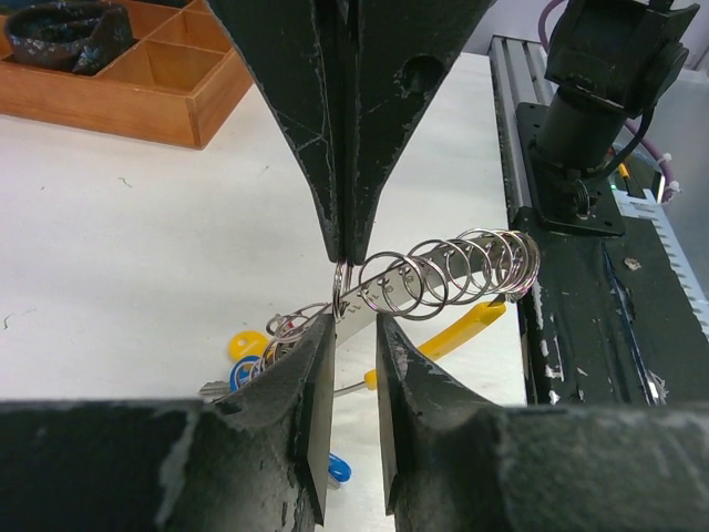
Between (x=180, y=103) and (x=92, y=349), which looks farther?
(x=180, y=103)

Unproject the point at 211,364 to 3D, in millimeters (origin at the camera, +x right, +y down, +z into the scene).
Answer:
(-85, 56, 245)

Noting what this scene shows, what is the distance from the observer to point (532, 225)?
0.347m

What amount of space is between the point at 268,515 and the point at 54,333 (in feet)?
0.840

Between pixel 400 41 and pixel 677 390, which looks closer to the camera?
pixel 400 41

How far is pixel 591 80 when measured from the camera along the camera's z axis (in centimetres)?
31.8

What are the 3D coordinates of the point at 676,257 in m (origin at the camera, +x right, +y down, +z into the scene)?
(0.248, -0.006, 0.336)

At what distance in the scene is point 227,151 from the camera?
380mm

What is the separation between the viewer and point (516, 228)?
353 mm

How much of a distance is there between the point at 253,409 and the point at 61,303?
0.253 metres

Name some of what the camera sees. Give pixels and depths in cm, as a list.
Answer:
- metal strip (373, 293): 14.4 cm
- wooden tray (166, 105): 34.8 cm

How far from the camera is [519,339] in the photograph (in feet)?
0.904

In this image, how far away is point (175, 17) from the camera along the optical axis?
0.445 metres

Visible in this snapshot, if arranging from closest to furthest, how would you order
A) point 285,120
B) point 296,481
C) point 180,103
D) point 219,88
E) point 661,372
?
point 296,481 < point 285,120 < point 661,372 < point 180,103 < point 219,88

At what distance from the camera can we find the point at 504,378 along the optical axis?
0.256 m

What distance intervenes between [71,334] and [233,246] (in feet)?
0.362

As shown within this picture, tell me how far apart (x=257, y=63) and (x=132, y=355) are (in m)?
0.219

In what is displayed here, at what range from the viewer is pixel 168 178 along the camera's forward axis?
0.348 metres
